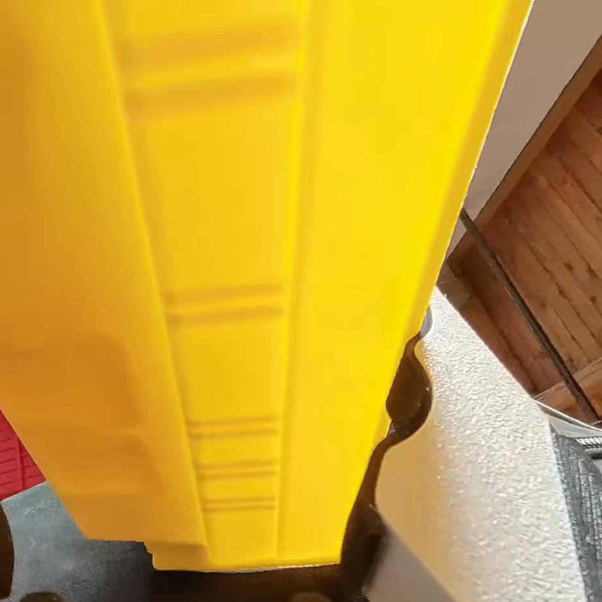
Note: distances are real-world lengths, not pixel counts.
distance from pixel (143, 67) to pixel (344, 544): 0.078m.
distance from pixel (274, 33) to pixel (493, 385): 0.071m.
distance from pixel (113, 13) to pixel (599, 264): 3.487m.
